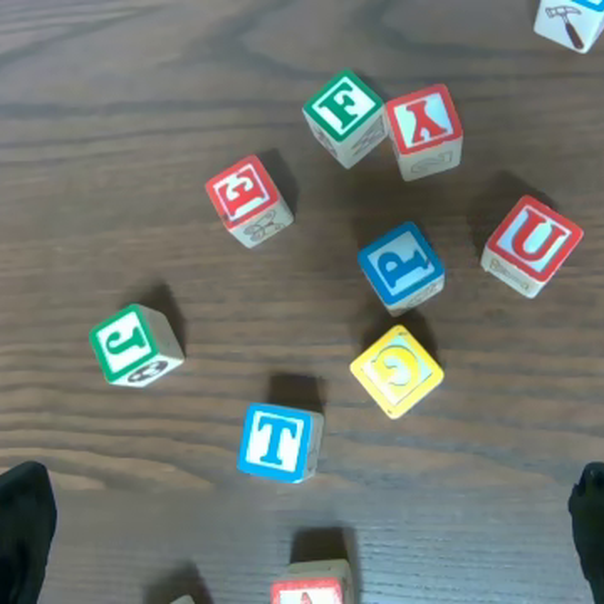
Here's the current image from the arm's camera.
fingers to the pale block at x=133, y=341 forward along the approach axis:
6.2 in
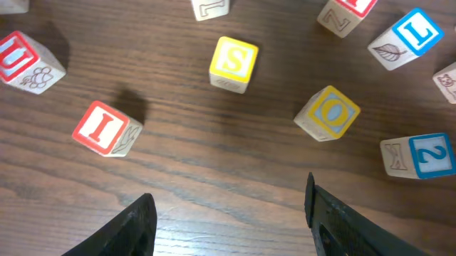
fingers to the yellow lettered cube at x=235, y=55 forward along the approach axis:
4.0 in
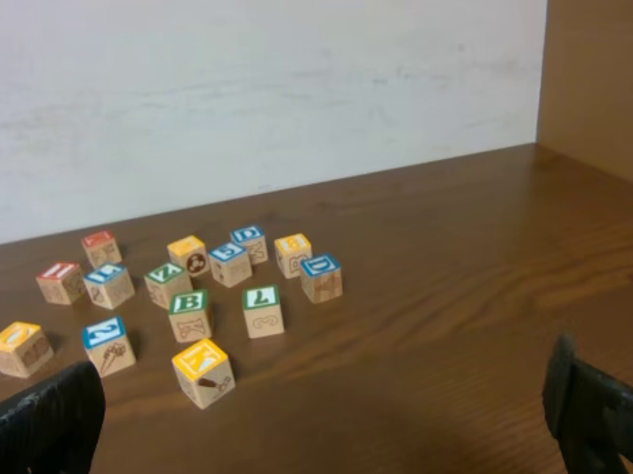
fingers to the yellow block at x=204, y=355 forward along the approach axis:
7.0 in
